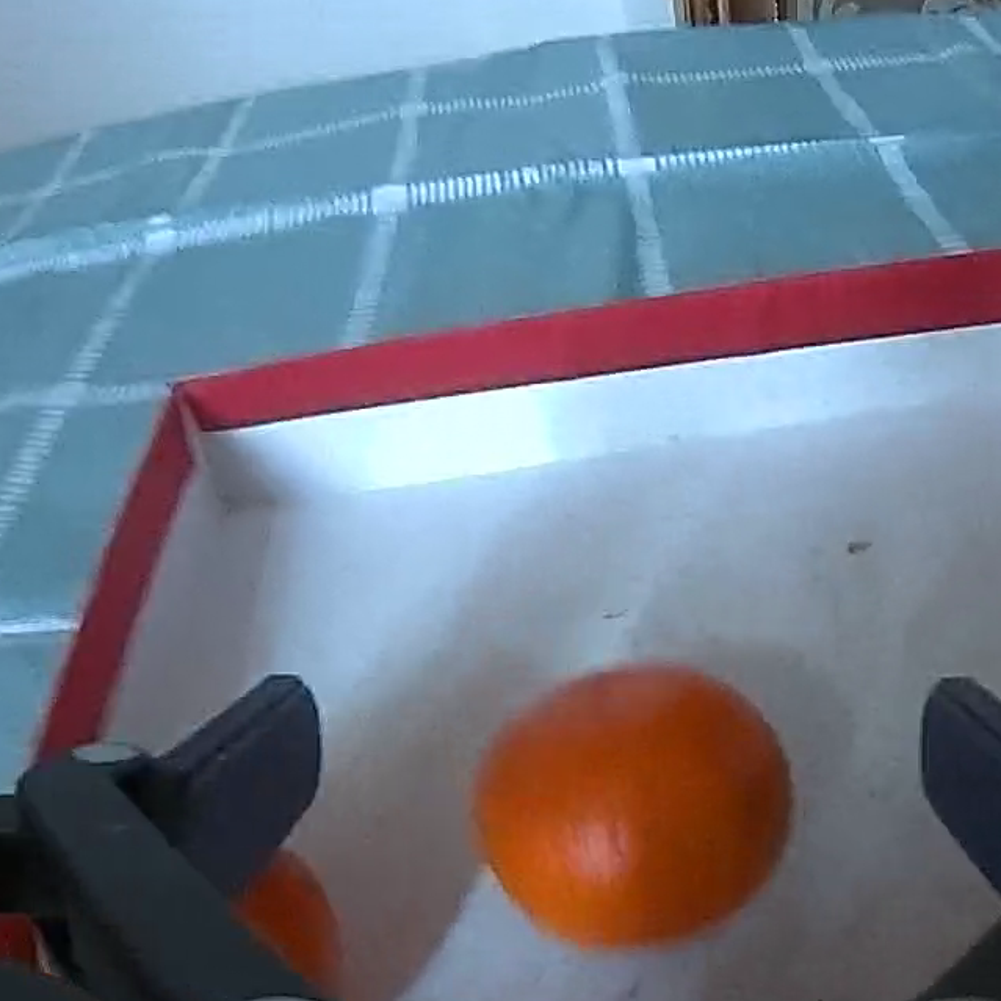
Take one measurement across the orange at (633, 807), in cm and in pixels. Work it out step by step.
Actual span ≈ 4.3 cm
Edges: (507, 889), (766, 722)
Span in pixels = √((766 − 507)² + (889 − 722)²) = 308 px
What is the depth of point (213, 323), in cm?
35.1
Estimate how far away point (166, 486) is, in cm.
23.0
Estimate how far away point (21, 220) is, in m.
0.455
